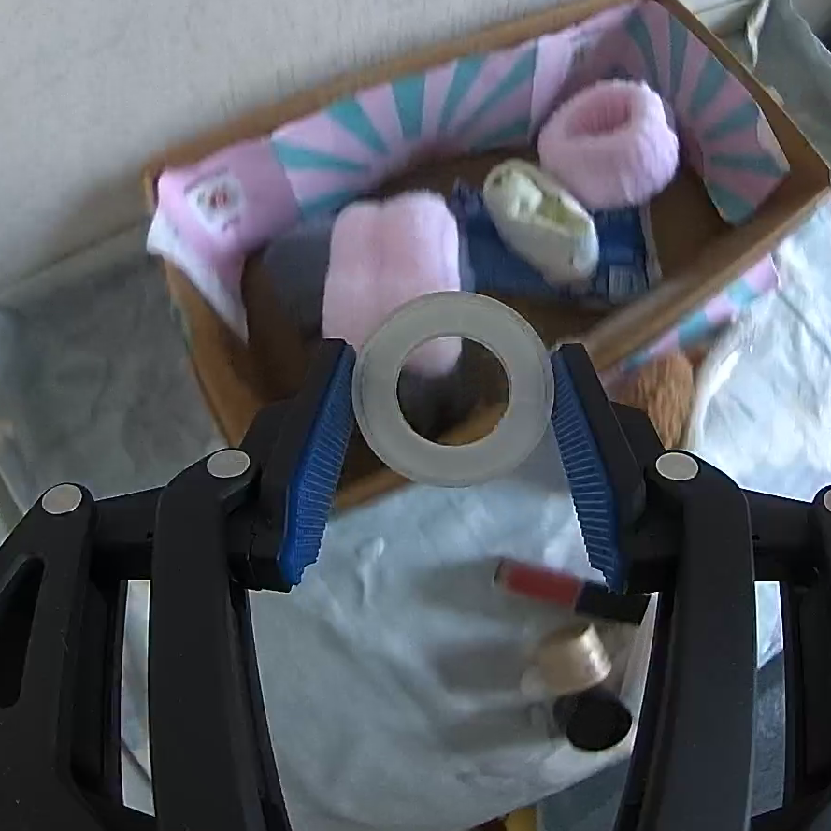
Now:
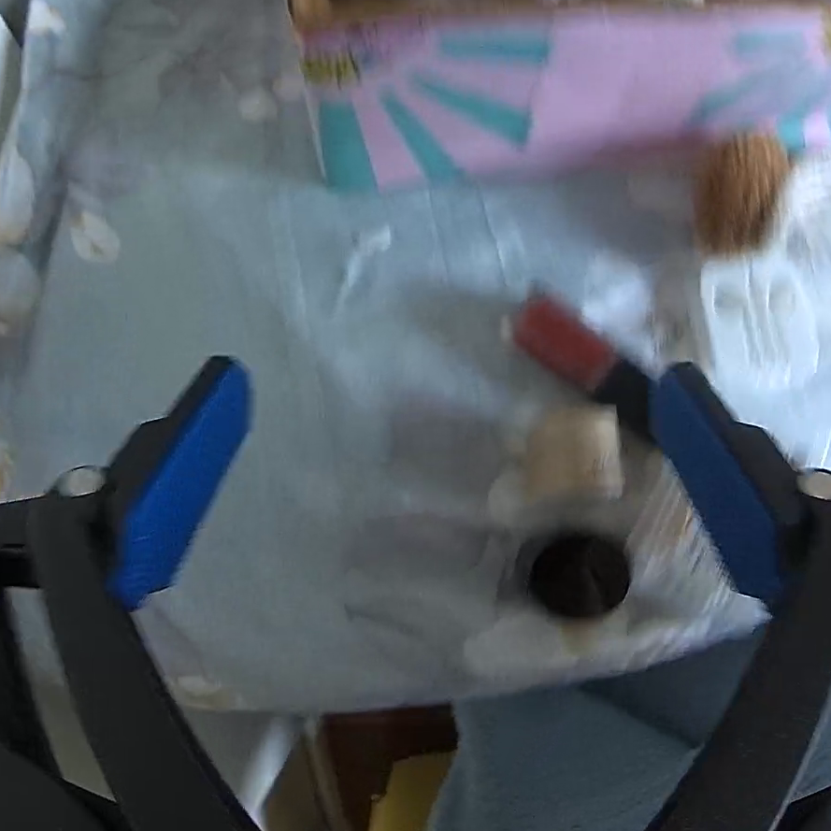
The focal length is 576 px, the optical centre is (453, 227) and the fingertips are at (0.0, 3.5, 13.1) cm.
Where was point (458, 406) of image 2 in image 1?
[481, 641]
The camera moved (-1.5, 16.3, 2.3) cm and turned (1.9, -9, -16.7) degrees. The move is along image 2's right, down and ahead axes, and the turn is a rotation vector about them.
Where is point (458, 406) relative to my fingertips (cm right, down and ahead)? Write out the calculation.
Same point in image 1: (481, 641)
Lens distortion: too large to triangulate
Estimated depth ≈ 22.0 cm
Right of the camera ≈ 0.2 cm
Down from the camera ≈ 7.1 cm
Offset = (right, down, depth) − fingertips = (0.2, 7.1, 22.0) − (0.0, 3.5, 13.1) = (0.2, 3.6, 8.9) cm
Would closing now pinch that exact spot? no
